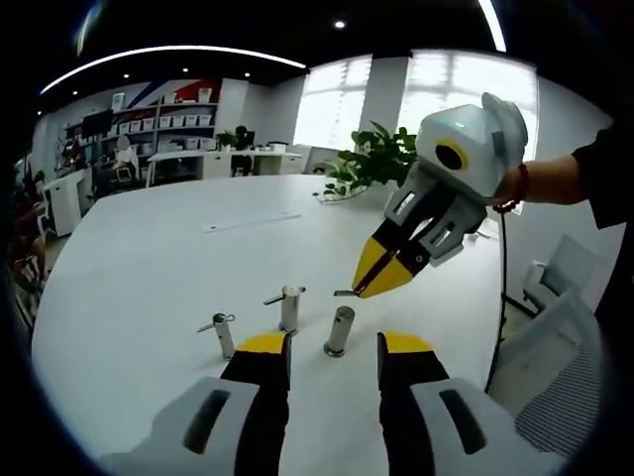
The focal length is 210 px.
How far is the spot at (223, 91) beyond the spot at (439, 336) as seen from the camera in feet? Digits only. 11.3
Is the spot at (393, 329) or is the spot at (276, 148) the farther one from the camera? spot at (276, 148)
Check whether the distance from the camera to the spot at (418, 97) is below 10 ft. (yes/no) Yes.
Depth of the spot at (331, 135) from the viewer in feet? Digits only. 11.1
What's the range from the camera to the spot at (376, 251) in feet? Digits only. 0.6
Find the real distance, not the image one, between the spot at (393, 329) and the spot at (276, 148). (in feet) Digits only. 12.8
